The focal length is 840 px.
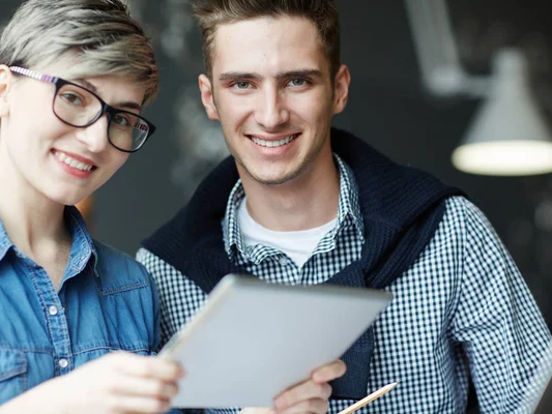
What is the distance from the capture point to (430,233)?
2.11 metres

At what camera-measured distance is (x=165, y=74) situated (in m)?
4.59

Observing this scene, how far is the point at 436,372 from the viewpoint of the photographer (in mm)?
2070

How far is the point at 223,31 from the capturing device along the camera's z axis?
216 centimetres

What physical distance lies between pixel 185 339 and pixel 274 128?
100cm

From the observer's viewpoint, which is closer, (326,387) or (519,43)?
(326,387)

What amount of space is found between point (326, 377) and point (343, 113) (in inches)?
127

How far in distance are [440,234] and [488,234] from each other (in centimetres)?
12

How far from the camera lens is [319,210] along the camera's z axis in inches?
87.6

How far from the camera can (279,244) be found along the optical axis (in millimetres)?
2217

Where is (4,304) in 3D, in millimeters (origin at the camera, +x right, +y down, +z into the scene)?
(-477, 172, 1474)

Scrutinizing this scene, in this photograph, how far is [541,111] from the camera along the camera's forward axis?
4497mm

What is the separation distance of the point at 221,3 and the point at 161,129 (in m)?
2.40

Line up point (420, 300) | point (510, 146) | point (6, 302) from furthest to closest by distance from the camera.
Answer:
1. point (510, 146)
2. point (420, 300)
3. point (6, 302)

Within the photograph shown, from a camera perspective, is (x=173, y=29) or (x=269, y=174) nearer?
(x=269, y=174)

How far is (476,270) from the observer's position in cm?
210

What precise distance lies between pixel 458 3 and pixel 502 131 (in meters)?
0.89

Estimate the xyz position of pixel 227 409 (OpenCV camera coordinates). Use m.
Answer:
(-0.12, 0.50, 2.06)

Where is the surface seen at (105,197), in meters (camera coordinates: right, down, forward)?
(-0.91, -0.05, 4.45)

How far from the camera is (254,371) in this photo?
1.35 metres

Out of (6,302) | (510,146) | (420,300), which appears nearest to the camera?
(6,302)

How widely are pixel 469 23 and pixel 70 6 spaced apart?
12.0 ft

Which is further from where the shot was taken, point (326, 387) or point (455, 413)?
point (455, 413)
